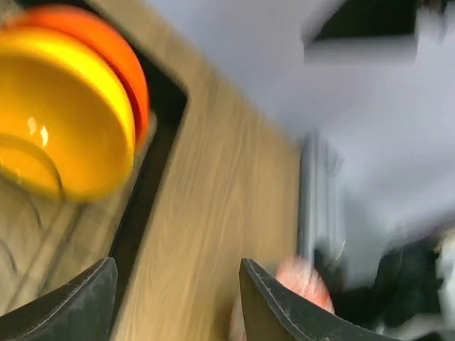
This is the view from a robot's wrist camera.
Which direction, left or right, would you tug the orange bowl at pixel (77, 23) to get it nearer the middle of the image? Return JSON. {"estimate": "right"}
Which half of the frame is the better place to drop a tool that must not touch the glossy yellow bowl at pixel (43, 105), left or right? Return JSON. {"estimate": "right"}
